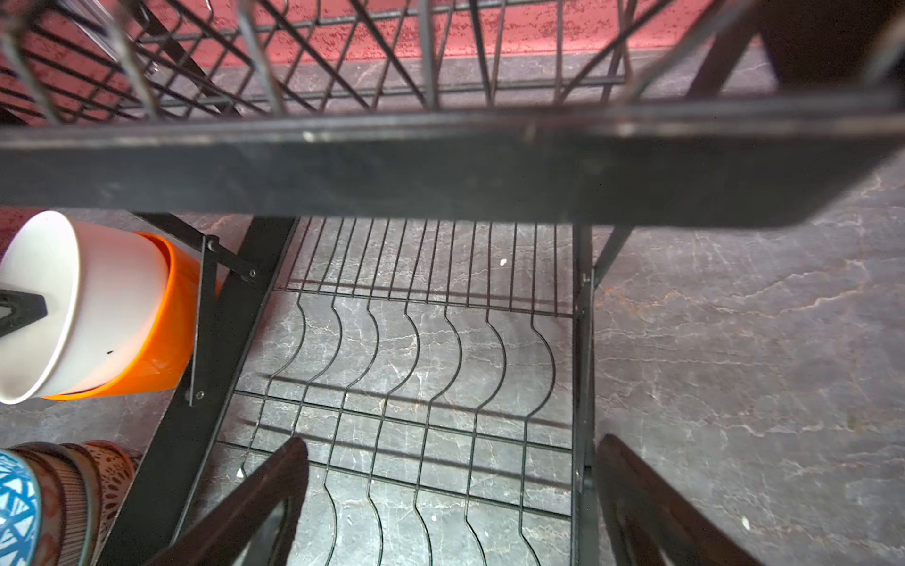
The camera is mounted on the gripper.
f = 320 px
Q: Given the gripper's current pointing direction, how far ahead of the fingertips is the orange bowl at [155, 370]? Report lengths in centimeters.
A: Approx. 11.5 centimetres.
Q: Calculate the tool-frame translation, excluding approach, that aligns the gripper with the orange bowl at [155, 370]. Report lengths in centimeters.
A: In gripper coordinates, pointing the fingers straight at the orange bowl at [155, 370] calls for a shift of 21.5 centimetres to the left and 7.3 centimetres down.
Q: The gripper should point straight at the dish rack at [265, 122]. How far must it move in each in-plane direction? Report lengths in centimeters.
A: Shift 2.5 centimetres to the left and 8.6 centimetres up.
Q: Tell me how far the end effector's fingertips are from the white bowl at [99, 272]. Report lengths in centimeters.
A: roughly 24.4 centimetres
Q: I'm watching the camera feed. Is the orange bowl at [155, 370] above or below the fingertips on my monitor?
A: The orange bowl at [155, 370] appears above the fingertips in the picture.
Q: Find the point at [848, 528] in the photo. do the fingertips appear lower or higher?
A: In the photo, the fingertips appear higher than the point at [848, 528].
